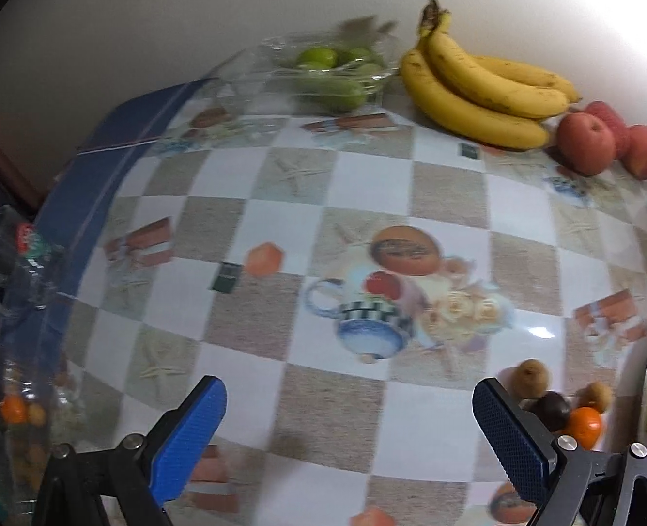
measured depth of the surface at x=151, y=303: 21.7 cm.
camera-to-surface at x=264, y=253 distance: 22.2 cm.
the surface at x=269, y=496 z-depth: 14.4 cm.
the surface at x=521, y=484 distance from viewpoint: 5.4 cm.
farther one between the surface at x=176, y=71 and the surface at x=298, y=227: The surface at x=176, y=71.
